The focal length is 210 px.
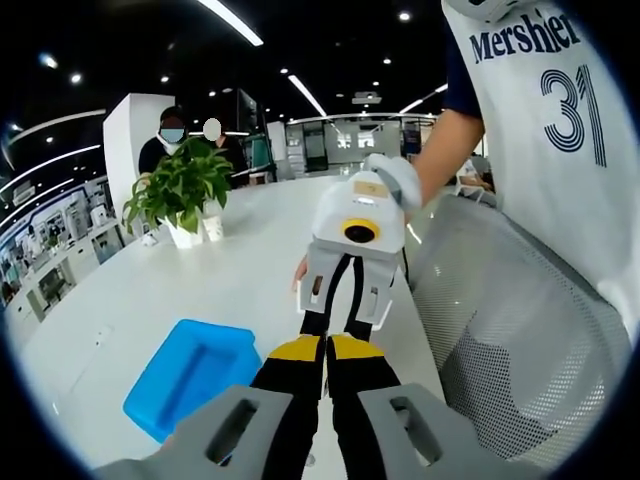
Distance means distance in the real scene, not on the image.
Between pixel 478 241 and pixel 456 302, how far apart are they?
89 mm

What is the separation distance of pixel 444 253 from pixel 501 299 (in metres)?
0.129

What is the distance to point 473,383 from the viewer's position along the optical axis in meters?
0.151

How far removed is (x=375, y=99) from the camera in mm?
4466

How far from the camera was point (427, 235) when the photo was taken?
0.343 meters

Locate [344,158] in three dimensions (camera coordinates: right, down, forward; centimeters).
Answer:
(55.6, -220.7, 521.5)

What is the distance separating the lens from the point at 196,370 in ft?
0.678

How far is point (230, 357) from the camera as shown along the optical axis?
23.3 centimetres

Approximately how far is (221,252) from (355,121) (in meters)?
5.479

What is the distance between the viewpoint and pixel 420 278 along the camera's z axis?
331 mm

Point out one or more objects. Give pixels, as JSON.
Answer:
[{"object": "mesh chair", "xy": [520, 331]}]

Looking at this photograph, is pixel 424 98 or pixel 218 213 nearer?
pixel 218 213

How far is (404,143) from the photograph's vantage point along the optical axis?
484.2cm

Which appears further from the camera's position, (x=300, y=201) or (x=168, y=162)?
(x=300, y=201)

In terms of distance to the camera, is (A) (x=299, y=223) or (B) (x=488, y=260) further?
(A) (x=299, y=223)

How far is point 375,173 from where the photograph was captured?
0.160 meters

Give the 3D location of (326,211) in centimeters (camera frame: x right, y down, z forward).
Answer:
(0.2, -2.3, 15.2)

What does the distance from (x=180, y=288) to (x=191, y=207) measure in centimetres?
24.5
